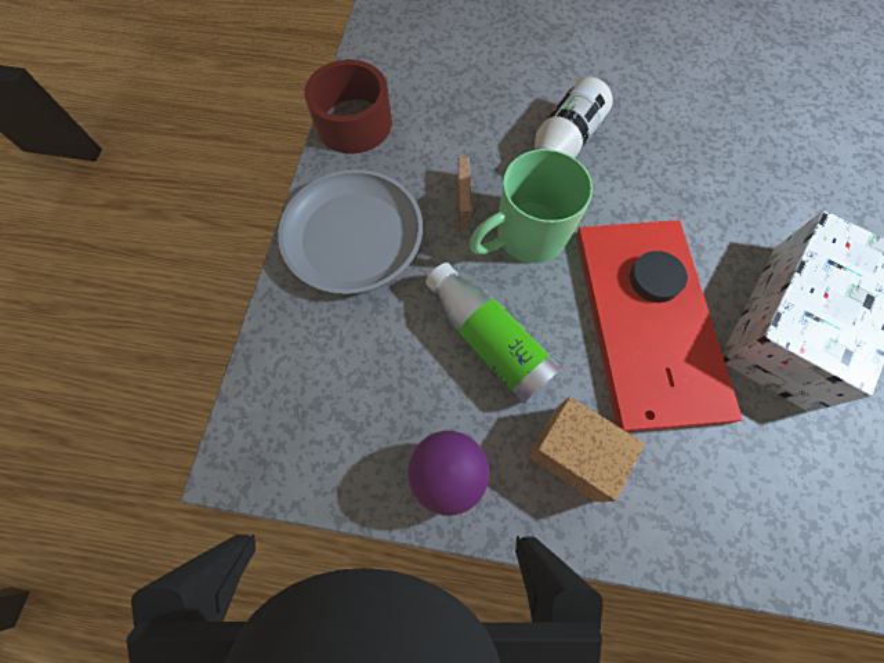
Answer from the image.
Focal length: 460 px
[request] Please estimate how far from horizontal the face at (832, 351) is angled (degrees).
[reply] about 0°
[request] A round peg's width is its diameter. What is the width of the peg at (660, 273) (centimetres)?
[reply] about 5.1 centimeters
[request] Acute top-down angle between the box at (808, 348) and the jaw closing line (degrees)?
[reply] about 56°
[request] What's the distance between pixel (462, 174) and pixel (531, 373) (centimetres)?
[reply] about 22.7 centimeters
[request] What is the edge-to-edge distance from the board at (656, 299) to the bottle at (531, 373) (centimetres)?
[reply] about 4.8 centimeters
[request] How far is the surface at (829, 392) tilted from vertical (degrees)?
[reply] about 0°
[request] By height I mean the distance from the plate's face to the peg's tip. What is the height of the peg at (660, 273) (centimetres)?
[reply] about 1.3 centimeters
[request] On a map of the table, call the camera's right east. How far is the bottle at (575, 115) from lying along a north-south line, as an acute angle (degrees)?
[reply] about 35°
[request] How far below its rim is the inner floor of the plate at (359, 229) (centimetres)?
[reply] about 1.5 centimeters
